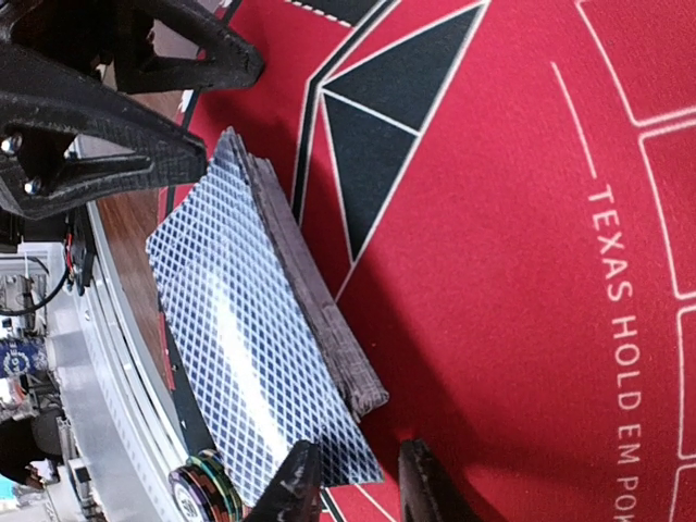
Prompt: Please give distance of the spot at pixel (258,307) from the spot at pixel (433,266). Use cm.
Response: 4.8 cm.

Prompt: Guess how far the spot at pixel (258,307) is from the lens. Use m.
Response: 0.100 m.

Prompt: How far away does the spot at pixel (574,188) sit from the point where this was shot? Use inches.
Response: 2.7 in.

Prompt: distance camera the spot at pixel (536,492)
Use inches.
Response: 2.8 in.

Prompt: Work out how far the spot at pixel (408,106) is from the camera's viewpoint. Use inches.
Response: 3.6 in.

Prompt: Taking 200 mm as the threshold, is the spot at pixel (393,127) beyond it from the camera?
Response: No.

